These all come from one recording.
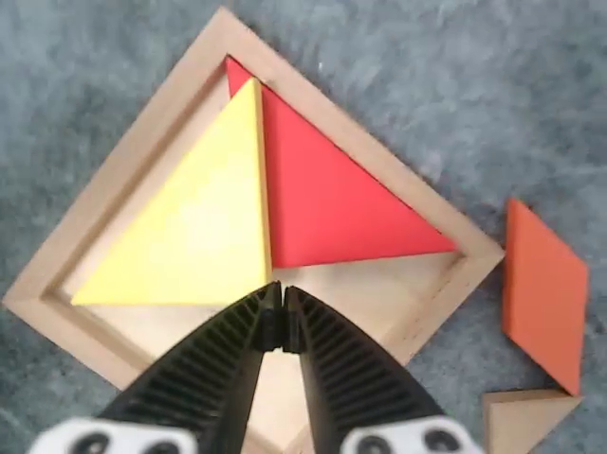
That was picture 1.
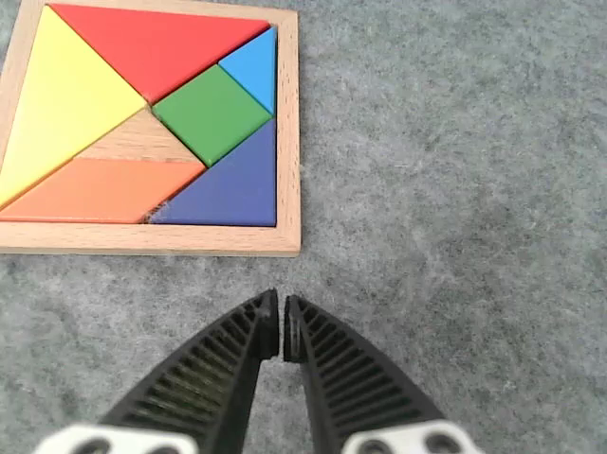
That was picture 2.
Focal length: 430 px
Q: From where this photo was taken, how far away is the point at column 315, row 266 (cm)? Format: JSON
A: {"result_cm": 16.5}
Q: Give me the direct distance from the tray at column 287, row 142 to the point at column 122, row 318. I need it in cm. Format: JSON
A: {"result_cm": 9.3}
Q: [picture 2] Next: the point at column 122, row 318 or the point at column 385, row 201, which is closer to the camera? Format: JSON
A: {"result": "point at column 122, row 318"}
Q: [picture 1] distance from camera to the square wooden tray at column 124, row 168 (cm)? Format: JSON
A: {"result_cm": 14.7}
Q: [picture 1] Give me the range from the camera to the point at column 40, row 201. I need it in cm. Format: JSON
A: {"result_cm": 15.4}
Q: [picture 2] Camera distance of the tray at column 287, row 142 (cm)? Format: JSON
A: {"result_cm": 18.1}
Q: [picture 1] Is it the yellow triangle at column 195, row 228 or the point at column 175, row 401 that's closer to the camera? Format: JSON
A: {"result": "point at column 175, row 401"}
